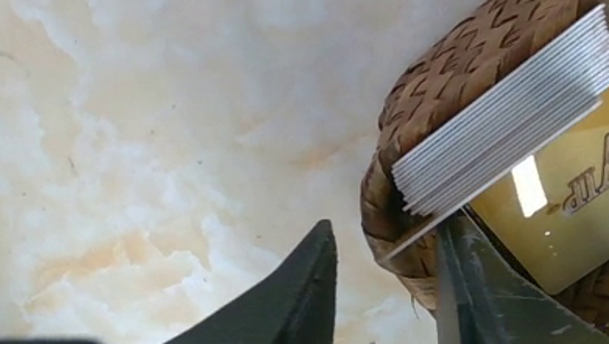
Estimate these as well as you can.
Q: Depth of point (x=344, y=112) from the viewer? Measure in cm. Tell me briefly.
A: The camera depth at point (x=344, y=112) is 22.7 cm.
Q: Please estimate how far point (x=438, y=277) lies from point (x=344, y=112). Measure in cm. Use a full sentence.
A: The direct distance between point (x=438, y=277) and point (x=344, y=112) works out to 9.2 cm.
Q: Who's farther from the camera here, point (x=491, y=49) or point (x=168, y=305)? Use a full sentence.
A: Between point (x=491, y=49) and point (x=168, y=305), the greater distance from the camera belongs to point (x=168, y=305).
